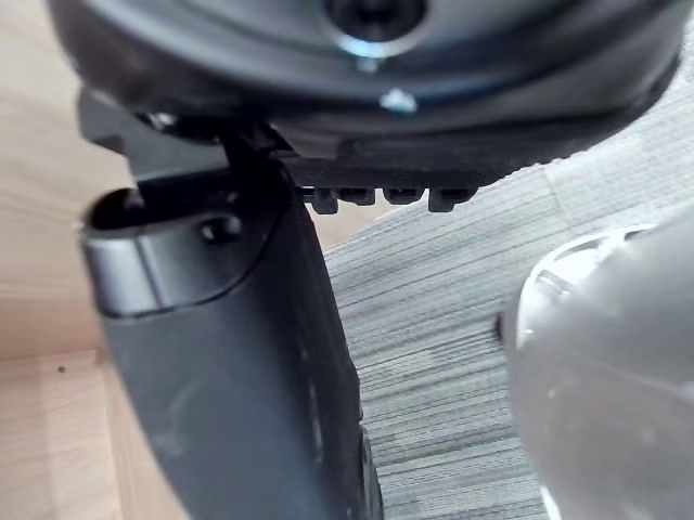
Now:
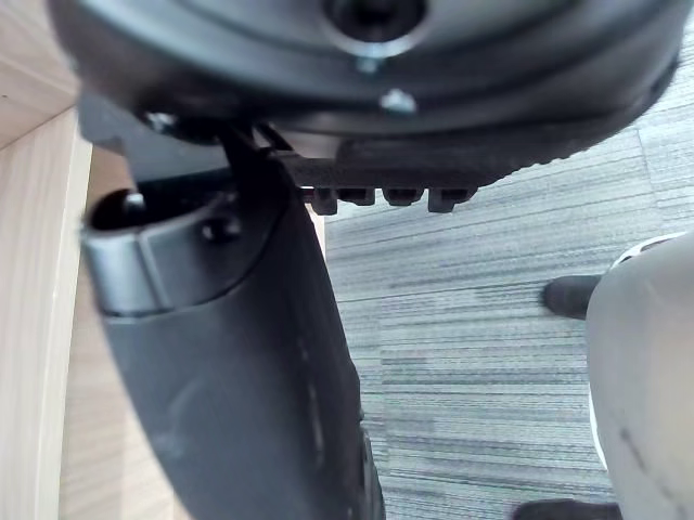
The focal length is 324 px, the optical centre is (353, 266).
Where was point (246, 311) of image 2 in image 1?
on the gripper
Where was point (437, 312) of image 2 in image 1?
[396, 381]
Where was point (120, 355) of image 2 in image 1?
on the gripper
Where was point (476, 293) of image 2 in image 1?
[431, 353]
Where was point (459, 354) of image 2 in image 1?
[427, 422]
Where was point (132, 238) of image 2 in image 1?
on the gripper
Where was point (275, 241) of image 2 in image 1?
on the gripper
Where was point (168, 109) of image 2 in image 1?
on the gripper
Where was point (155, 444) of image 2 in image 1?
on the gripper
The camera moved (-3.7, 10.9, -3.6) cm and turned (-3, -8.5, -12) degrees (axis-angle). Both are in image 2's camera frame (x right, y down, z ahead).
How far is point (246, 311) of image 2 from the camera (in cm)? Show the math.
Match in image 1: it moves with the camera, so can't triangulate
Depth ≈ 4.3 cm
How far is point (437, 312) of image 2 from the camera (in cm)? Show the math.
Match in image 1: (396, 381)
Lens distortion: small
Corrected for the turn = (396, 381) rotated by (3, 8.5, 12) degrees = (421, 376)
Shift in y = 376 - 312 = 64 px
Pixels from centre = 376 - 266 = 110 px
Depth = (focal length * move down - pixels from centre * move ahead) / shift = (324 * 10.9 - 110 * (-3.6)) / 64 = (3531.6 - (-396)) / 64 = 3927.6 / 64 = 61.4 cm
